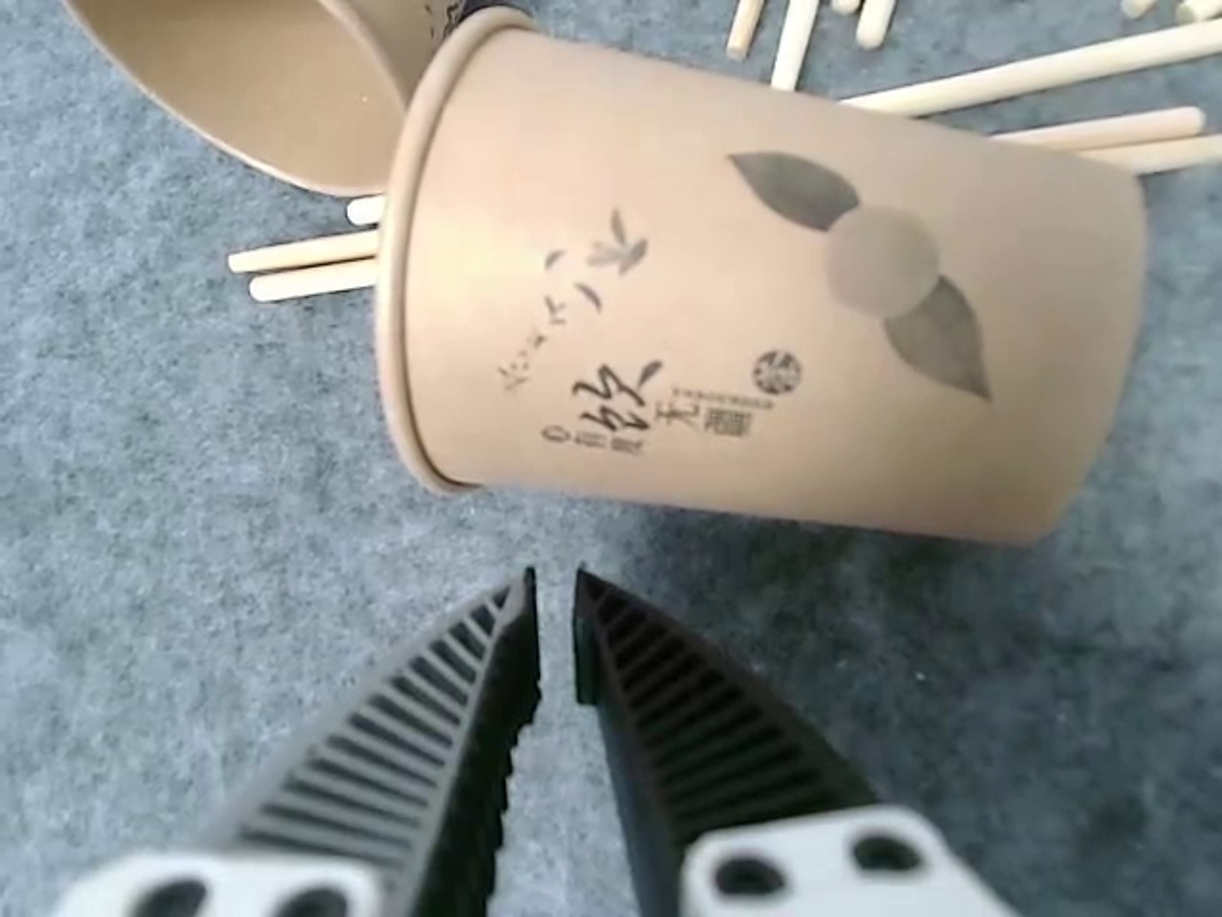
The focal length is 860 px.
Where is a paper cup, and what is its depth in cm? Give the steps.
Location: (762, 344)
Opposite edges: (384, 237), (1126, 360)
Size in the image = √((1126 − 384)² + (360 − 237)²) = 752 px
Real size ≈ 8.0 cm
Depth = focal length × real size ÷ size in the image = 860 × 8.0 ÷ 752 = 9.1 cm
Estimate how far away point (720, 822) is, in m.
0.078
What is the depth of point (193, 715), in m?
0.164
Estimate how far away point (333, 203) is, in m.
0.187
